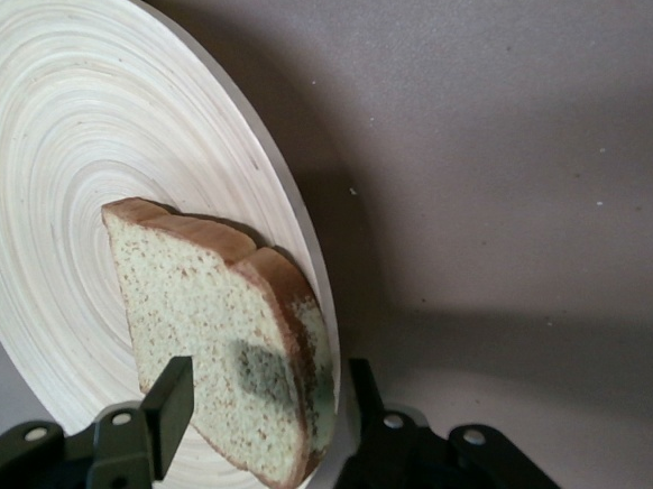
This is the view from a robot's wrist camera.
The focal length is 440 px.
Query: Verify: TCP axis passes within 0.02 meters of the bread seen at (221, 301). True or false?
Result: false
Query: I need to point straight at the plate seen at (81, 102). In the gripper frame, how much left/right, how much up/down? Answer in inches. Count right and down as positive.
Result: (-4.2, -4.5)
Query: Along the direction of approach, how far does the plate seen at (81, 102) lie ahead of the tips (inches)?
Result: 3.3
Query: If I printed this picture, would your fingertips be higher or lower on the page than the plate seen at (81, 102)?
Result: lower
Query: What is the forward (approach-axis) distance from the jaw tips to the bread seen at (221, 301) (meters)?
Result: 0.010
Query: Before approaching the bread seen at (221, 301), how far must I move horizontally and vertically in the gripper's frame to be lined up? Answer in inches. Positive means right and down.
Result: (-0.8, -1.1)
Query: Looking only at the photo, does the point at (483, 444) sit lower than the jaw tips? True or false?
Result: true
